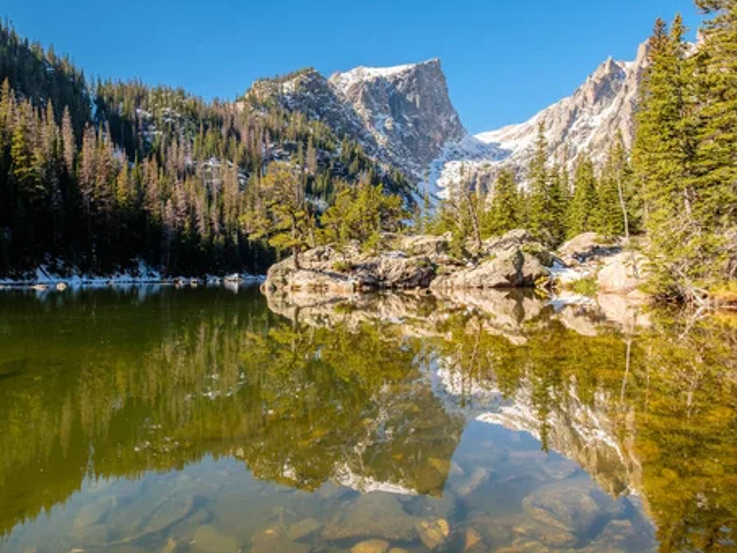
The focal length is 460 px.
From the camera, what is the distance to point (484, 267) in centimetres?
4888

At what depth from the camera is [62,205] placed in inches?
2522

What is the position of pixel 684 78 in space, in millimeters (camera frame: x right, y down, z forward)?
(16713, -10560, 25647)

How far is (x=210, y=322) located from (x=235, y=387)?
12.9 m

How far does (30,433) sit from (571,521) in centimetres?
778

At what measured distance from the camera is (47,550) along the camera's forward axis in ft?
14.1

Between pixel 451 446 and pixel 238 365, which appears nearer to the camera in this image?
pixel 451 446

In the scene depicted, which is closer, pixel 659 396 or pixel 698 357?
pixel 659 396

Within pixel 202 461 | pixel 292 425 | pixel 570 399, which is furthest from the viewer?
pixel 570 399

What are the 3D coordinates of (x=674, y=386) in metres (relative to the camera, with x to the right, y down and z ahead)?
(6.45, 2.32, 10.37)

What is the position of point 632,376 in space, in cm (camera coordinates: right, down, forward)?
(611, 233, 1133)

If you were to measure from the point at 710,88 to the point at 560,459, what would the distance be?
83.3 feet

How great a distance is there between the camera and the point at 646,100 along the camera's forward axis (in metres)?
32.2

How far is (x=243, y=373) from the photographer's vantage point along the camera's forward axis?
11.7 metres

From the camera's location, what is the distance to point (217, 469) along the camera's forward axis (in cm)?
629

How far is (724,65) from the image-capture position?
23.1 m

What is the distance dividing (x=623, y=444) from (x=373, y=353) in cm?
800

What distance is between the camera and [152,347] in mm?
15015

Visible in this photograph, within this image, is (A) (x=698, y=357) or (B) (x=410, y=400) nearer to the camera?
(B) (x=410, y=400)

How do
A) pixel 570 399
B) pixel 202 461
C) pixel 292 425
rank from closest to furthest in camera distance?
pixel 202 461 < pixel 292 425 < pixel 570 399

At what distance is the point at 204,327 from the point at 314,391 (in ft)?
39.2

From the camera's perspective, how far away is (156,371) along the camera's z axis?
1152 centimetres

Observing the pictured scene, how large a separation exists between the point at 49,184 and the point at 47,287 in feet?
65.8
